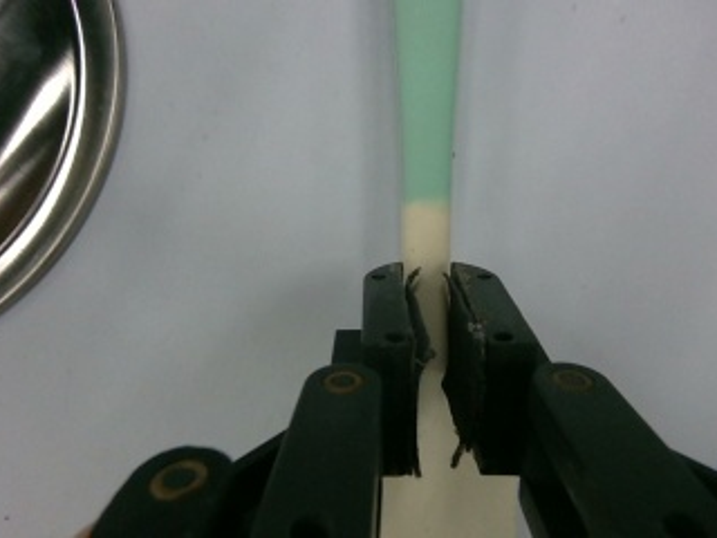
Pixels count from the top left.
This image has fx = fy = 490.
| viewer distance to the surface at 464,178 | 0.13 meters |
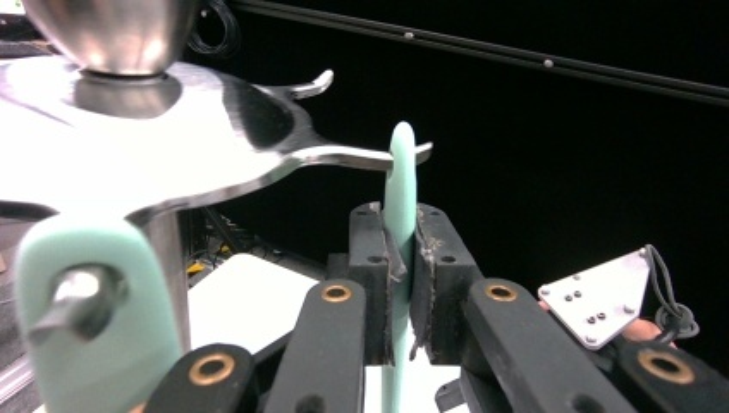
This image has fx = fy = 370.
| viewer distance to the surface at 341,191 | 1.31 meters |
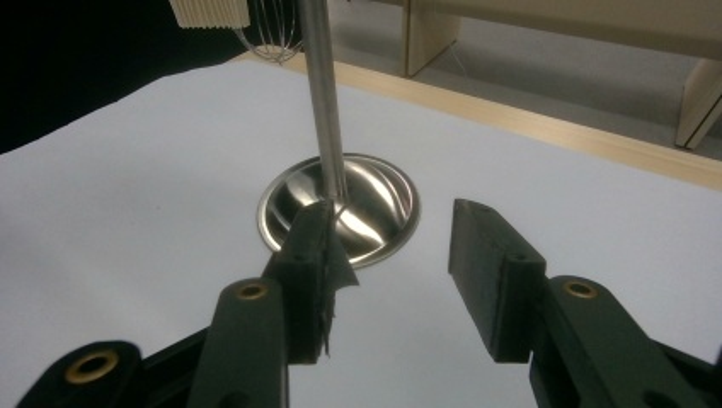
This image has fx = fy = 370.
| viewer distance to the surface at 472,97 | 0.50 meters |
